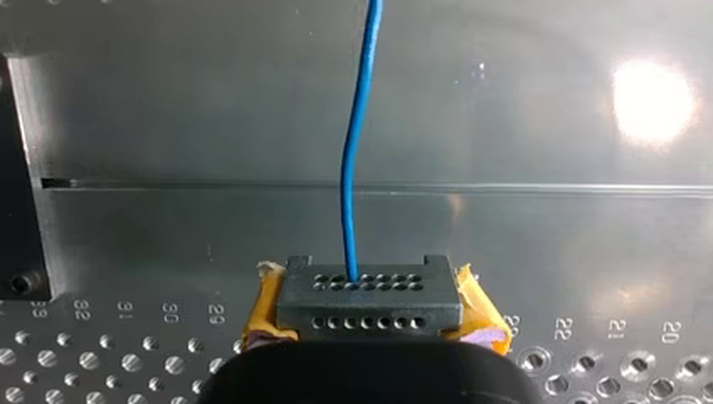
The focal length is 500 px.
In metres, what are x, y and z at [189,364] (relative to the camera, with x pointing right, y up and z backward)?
(-0.074, -0.064, -0.221)

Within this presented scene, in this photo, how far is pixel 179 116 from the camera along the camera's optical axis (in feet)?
0.629

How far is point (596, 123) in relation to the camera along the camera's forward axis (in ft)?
0.579

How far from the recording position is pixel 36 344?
22.6 cm

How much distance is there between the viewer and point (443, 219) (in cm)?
19.2

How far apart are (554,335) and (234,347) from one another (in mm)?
131

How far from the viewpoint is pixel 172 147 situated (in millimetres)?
195

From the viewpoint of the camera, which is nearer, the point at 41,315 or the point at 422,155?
the point at 422,155

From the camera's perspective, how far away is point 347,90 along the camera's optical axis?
0.599 feet

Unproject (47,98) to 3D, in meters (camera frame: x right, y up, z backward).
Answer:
(-0.119, 0.045, -0.195)

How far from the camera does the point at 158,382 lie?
0.225 meters

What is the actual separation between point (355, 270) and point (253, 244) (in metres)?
0.093

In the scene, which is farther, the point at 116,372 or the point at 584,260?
the point at 116,372

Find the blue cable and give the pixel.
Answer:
(352,152)

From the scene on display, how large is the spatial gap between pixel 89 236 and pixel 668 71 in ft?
0.738

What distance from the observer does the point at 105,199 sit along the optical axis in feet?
0.669

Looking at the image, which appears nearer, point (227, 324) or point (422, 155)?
point (422, 155)

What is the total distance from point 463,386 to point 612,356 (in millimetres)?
152
